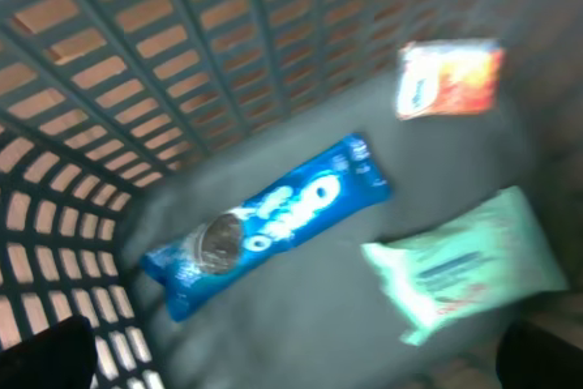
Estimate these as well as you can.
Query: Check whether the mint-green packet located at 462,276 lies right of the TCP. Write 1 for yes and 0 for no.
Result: 1
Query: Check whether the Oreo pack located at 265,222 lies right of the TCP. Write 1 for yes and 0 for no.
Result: 0
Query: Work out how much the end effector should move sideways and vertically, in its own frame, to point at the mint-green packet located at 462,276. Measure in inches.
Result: 5.0 inches right; 4.9 inches down
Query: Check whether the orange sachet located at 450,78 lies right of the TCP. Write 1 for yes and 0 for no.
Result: 1
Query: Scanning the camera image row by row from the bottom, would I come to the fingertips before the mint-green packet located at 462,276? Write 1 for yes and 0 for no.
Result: 1
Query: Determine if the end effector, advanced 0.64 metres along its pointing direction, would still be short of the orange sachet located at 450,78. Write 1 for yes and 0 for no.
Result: 0
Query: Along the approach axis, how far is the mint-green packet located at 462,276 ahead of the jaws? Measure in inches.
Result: 7.3 inches
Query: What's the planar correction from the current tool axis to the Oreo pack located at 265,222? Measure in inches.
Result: 0.9 inches left; 3.8 inches down
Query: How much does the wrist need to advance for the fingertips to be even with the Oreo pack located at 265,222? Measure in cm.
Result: 21.9 centimetres
